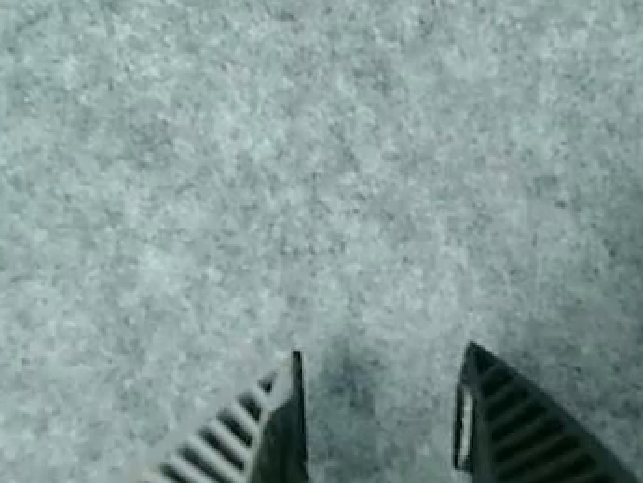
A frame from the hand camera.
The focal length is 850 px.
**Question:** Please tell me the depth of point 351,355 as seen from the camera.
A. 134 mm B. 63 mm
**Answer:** A

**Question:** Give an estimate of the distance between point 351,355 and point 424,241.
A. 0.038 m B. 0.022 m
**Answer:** B

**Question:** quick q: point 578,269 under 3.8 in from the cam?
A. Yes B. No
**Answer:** B

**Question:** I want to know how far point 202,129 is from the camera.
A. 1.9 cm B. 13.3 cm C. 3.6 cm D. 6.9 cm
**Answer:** B

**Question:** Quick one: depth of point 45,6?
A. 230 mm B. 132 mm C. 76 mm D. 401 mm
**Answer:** B

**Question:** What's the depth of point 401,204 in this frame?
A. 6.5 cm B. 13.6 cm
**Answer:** B

